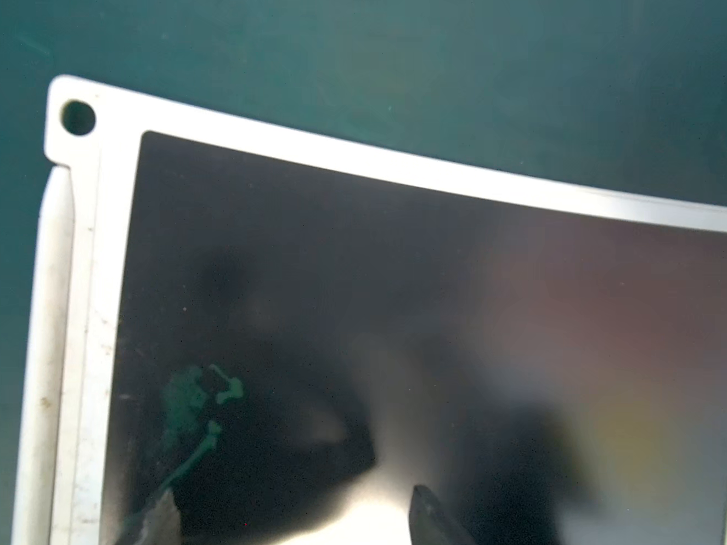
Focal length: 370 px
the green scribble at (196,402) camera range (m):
0.09
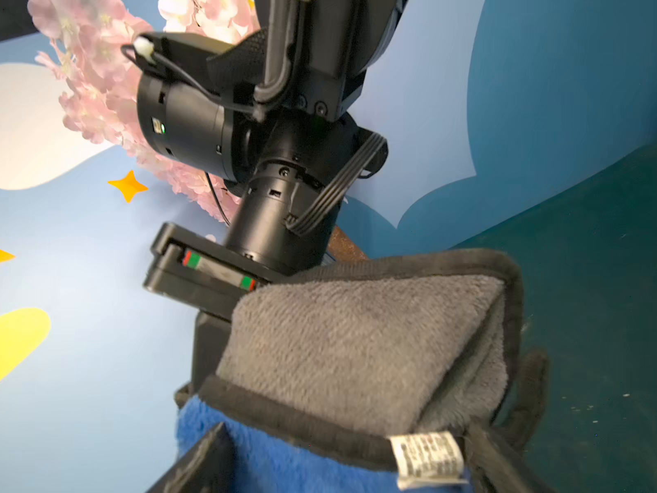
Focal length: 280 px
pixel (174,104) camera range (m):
0.16
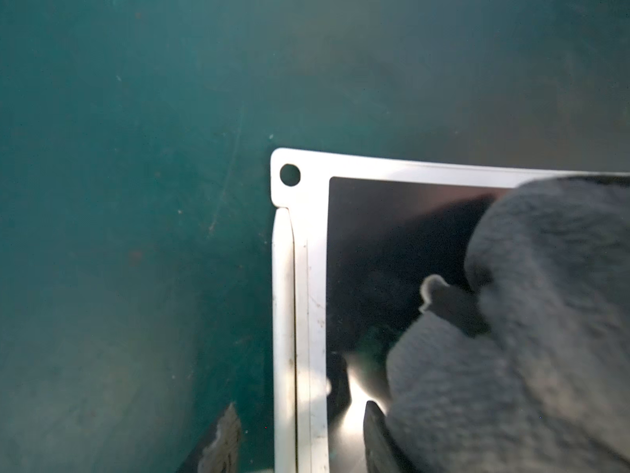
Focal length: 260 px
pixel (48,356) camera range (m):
0.08
